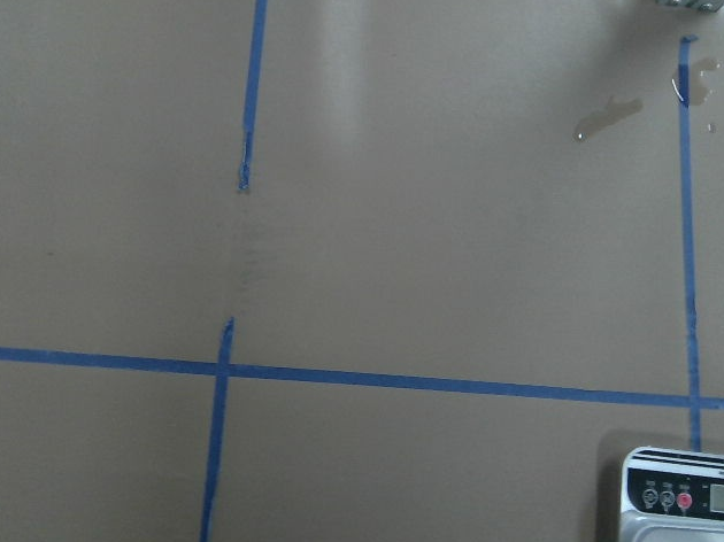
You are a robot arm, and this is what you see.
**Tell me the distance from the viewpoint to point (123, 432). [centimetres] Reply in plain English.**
The camera is separated from point (123, 432) by 40.8 cm.

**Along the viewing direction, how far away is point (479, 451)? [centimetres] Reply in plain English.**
Seen from the camera, point (479, 451) lies at a depth of 43.0 cm.

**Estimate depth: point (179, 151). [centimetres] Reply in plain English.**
From the lens, point (179, 151) is about 44.4 cm away.

